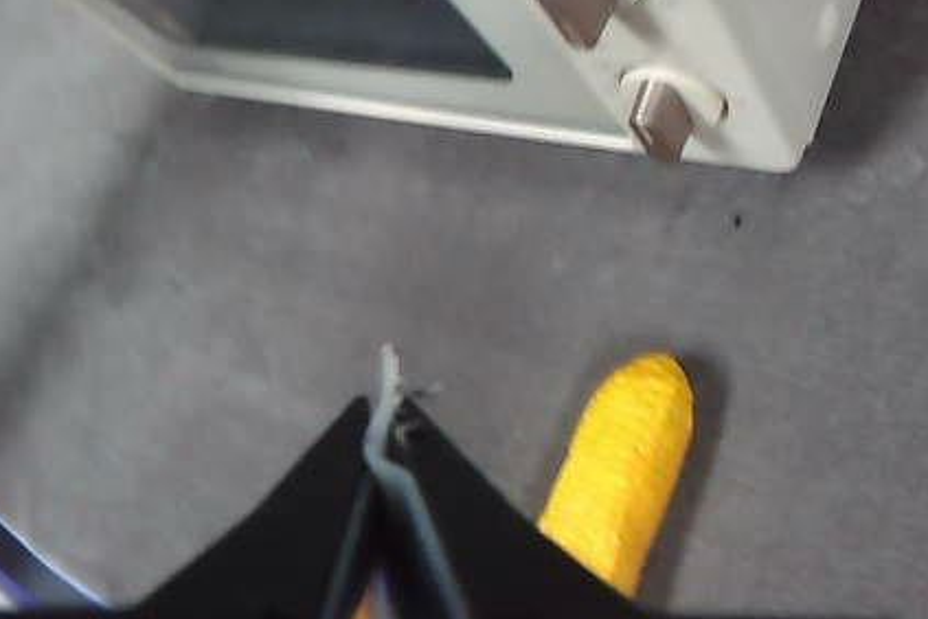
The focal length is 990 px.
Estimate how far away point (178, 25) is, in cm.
50.9
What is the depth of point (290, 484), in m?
0.101
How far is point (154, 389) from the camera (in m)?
0.516
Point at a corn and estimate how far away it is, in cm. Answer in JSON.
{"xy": [619, 473], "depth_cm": 33.7}
